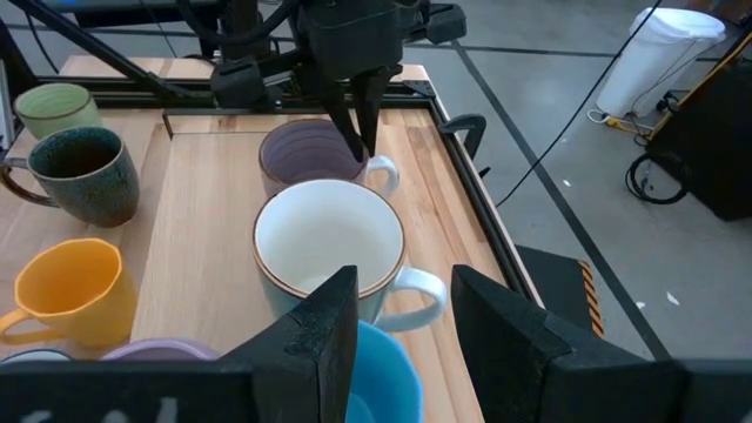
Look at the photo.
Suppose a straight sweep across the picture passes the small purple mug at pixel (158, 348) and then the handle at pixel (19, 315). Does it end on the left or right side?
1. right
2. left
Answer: 2
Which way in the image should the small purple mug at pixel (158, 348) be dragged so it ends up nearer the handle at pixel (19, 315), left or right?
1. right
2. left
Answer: 2
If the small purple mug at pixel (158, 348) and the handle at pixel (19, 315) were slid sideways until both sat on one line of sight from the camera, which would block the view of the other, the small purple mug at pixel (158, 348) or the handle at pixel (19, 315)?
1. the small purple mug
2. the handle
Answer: 1
